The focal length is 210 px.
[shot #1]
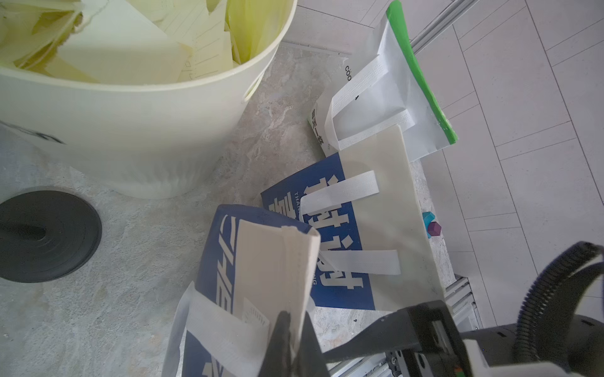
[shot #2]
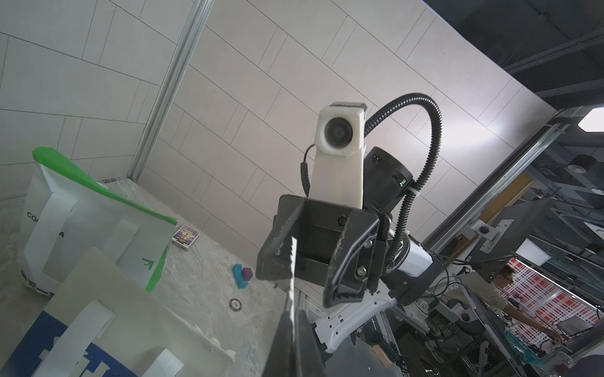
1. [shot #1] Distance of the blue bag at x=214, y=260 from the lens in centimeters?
16.3 cm
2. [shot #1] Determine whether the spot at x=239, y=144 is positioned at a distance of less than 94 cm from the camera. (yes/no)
yes
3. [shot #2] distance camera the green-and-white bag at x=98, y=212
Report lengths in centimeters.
31.1 cm
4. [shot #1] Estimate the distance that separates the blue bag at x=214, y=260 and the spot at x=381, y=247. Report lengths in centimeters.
18.8 cm
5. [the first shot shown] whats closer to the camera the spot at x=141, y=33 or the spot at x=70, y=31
the spot at x=70, y=31
